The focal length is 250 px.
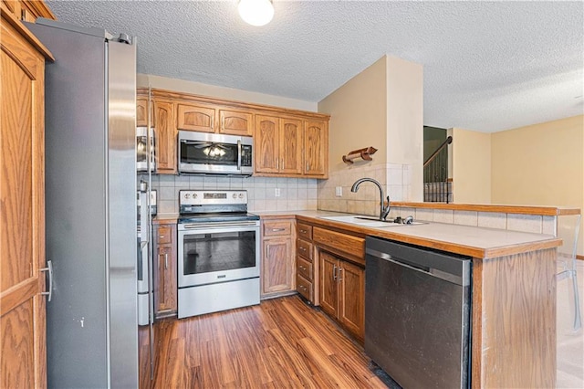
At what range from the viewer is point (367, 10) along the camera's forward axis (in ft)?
5.60

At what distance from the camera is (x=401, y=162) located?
7.77 ft

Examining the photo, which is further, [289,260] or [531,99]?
[531,99]

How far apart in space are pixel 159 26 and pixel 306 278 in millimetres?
2490

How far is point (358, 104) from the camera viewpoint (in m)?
2.66

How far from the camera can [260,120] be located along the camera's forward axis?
289 centimetres

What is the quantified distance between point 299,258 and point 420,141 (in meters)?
1.71

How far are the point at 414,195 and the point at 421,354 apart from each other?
1.61 metres

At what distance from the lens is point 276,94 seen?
3211mm

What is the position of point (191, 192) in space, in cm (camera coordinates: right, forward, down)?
(-109, 266, -2)

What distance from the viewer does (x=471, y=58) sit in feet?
7.82

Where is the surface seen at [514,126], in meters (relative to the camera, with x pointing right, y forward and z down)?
(4.48, 4.98, -1.37)

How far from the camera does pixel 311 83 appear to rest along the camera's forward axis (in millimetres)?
2879

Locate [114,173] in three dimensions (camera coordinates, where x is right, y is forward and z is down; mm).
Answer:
(-670, 933, -78)

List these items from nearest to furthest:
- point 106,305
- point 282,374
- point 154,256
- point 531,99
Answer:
point 106,305, point 282,374, point 154,256, point 531,99

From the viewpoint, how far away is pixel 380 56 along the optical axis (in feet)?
7.54

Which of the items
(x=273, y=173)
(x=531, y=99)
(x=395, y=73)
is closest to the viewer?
(x=395, y=73)

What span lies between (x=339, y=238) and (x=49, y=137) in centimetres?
170

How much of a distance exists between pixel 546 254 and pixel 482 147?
5449mm

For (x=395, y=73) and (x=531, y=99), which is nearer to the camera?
(x=395, y=73)

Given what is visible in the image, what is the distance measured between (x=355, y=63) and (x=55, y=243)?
2578 mm

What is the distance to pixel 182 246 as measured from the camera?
7.29 feet

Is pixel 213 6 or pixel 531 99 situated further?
pixel 531 99
